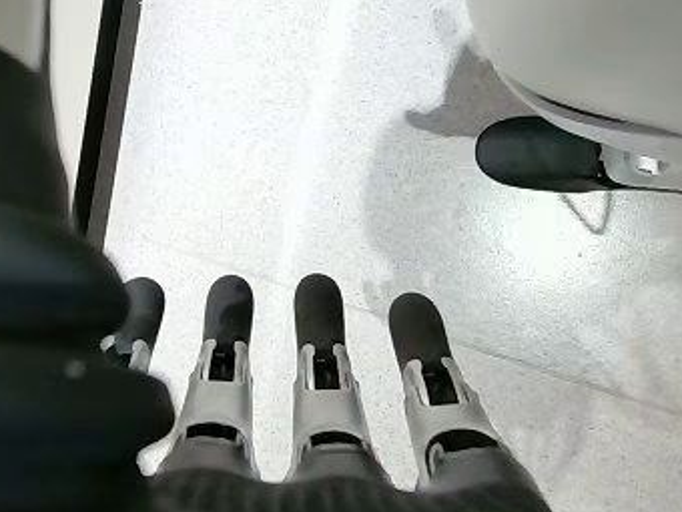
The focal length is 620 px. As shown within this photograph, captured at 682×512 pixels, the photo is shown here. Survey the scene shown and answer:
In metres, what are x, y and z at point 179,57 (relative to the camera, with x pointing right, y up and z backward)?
(-0.191, 0.236, -0.710)

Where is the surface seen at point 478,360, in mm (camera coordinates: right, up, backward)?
(133, -100, -686)

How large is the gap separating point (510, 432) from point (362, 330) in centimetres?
16.8

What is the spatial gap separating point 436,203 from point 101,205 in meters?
0.395

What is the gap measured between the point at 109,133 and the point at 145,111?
0.168 feet

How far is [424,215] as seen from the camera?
67.6 cm

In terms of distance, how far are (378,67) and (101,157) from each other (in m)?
0.340

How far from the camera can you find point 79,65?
0.631 meters

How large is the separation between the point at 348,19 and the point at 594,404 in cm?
44.8

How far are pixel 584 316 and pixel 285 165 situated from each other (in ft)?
1.076

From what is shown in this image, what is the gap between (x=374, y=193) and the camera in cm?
68.4

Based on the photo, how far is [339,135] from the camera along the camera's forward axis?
2.239 feet

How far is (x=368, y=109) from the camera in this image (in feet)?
2.206

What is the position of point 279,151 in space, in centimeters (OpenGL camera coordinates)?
(-6.8, 11.8, -70.0)

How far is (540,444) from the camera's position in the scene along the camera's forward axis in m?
0.684

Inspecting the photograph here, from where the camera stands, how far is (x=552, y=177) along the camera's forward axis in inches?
24.16

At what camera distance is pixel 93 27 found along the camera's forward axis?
24.95 inches

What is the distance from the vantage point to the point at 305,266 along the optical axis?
0.712m
